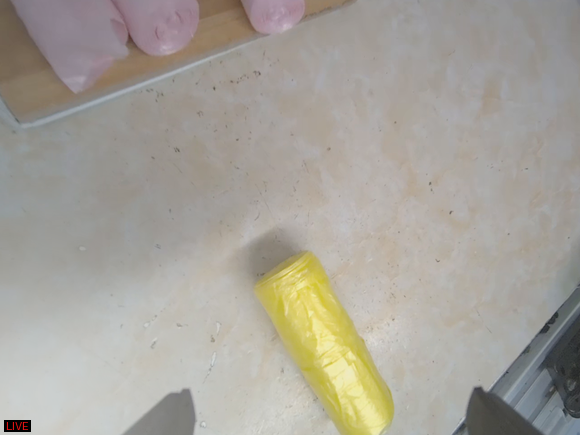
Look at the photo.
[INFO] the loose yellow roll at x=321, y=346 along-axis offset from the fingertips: 11.9 centimeters
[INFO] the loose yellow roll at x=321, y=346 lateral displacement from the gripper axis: left by 0.1 centimeters
